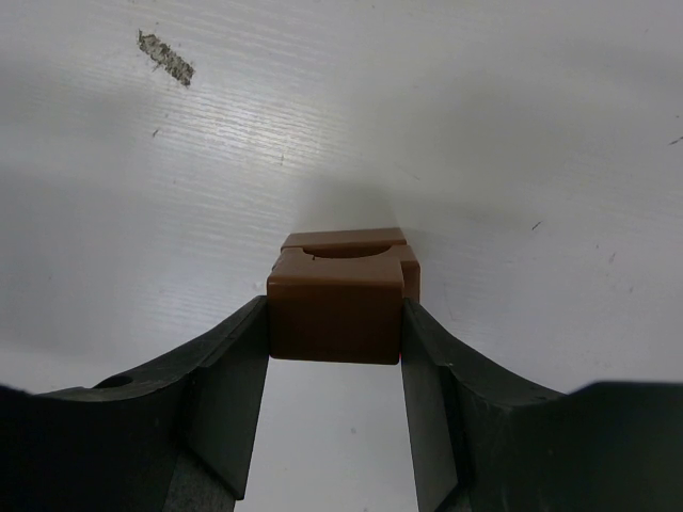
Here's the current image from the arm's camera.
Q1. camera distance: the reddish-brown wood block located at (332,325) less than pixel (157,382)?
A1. no

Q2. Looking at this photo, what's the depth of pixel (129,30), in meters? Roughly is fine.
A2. 0.20 m

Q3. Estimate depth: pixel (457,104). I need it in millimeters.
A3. 206 mm

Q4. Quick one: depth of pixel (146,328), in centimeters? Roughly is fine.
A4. 24 cm

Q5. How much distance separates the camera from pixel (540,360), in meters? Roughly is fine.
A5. 0.24 m

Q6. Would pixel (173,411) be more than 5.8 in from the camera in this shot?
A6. no

